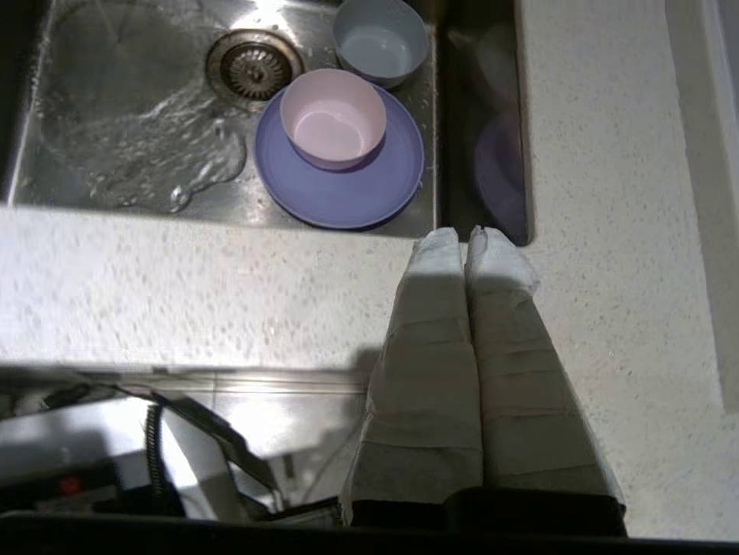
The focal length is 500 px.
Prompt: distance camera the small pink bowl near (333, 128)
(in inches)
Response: 23.8

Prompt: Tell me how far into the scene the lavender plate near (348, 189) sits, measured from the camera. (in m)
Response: 0.588

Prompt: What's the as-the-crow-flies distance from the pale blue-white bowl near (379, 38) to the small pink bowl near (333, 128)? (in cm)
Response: 15.5

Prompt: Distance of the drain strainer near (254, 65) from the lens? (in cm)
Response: 63.5

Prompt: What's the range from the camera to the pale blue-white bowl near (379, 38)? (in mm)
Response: 656

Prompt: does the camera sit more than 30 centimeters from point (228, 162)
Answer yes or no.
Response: Yes.

